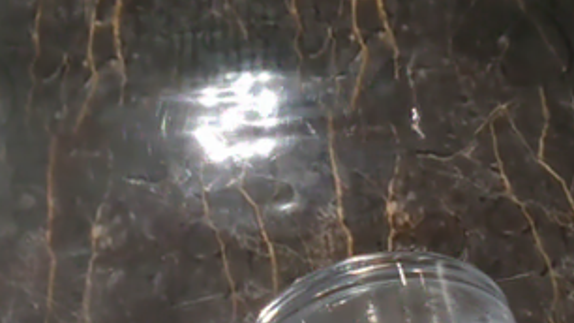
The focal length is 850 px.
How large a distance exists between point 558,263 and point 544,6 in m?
0.15

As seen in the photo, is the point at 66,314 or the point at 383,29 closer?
the point at 66,314

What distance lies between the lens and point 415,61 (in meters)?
0.45

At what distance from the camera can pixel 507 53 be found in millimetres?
450

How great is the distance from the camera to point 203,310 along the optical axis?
0.40m

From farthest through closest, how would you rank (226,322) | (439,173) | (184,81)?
(184,81)
(439,173)
(226,322)

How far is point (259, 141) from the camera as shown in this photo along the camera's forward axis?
439 mm

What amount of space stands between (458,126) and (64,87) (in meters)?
0.21

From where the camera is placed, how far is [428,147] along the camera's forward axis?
0.43 m

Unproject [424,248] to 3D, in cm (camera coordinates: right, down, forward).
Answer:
(6.5, 4.1, 40.1)

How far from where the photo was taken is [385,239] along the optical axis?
1.329ft

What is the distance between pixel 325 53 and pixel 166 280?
15.0cm

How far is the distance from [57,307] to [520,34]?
0.27 meters

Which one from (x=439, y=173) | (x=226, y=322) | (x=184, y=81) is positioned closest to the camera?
(x=226, y=322)

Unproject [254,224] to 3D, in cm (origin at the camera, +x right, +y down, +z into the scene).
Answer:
(-1.6, 3.1, 41.6)

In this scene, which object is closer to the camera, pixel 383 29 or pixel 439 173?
pixel 439 173

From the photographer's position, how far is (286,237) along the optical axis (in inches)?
16.17

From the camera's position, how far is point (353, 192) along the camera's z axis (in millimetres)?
419

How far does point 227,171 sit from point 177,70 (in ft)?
0.23

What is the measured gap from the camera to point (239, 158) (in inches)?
17.13

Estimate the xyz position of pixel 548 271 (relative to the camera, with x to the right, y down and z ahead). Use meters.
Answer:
(0.120, 0.050, 0.390)

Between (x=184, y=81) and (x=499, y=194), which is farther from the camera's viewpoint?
(x=184, y=81)

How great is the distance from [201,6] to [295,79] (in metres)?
0.07
